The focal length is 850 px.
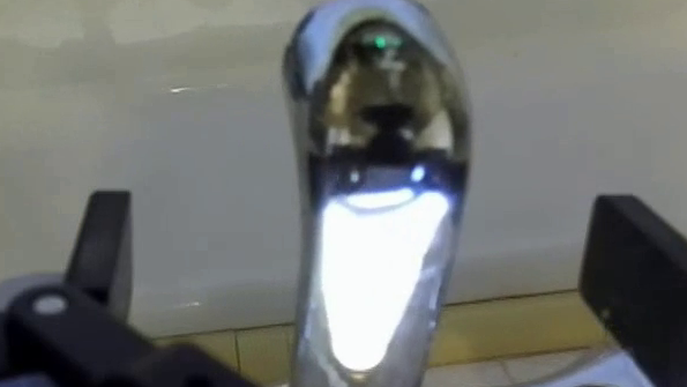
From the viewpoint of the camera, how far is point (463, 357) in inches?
16.65

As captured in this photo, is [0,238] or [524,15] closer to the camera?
[0,238]

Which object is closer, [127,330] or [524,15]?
[127,330]

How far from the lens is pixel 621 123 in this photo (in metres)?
0.53

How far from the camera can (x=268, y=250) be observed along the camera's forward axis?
43.8 cm

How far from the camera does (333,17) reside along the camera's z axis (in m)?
0.14

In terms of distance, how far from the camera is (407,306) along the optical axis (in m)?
0.16

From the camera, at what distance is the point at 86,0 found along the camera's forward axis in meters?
0.48

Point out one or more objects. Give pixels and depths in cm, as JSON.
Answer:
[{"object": "slim chrome spout", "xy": [374, 200], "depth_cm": 14.2}]

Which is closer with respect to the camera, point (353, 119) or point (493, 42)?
point (353, 119)

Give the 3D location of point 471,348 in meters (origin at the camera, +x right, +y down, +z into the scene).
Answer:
(0.059, 0.073, 0.425)

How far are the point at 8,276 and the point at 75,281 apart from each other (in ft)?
1.10

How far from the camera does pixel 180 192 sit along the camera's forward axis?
490 millimetres

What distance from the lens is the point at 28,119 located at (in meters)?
0.50

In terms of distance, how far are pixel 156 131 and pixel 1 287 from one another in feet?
0.52

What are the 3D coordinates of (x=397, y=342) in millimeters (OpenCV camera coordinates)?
(9, 28, 164)

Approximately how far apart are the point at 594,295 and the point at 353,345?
4.5cm

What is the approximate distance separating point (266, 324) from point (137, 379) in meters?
0.33
